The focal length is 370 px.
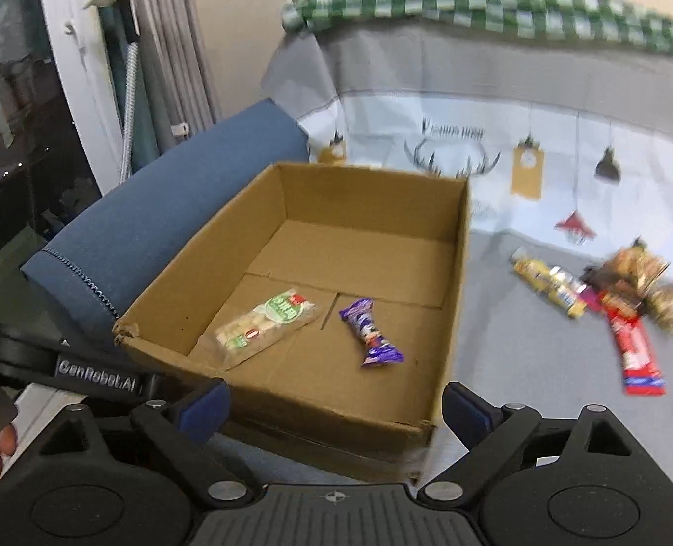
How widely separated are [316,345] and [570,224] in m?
0.479

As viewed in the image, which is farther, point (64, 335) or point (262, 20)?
point (262, 20)

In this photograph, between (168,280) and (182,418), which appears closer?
(182,418)

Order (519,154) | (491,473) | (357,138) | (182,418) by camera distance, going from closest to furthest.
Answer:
(491,473), (182,418), (519,154), (357,138)

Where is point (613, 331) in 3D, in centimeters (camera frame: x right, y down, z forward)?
(35.7, 6.8, 37.2)

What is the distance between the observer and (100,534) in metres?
0.036

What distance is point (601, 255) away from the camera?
481 mm

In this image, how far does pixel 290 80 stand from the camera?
0.689 meters

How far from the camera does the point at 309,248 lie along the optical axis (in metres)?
0.514

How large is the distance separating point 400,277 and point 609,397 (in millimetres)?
295

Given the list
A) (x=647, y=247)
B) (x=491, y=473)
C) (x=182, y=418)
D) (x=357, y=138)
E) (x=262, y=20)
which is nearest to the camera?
(x=491, y=473)

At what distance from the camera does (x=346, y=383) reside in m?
0.342

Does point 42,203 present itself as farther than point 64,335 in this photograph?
Yes

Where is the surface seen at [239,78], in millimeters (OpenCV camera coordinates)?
(-293, -598, 984)

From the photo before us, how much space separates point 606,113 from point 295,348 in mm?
685

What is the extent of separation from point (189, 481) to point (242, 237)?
0.435m

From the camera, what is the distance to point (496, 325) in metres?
0.411

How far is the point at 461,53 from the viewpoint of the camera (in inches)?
22.94

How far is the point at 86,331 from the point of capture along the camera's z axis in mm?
308

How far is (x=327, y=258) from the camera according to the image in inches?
19.51

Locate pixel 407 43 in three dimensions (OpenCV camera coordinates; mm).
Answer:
(137, -452, 611)

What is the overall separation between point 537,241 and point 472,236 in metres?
0.109

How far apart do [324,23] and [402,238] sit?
0.479 metres
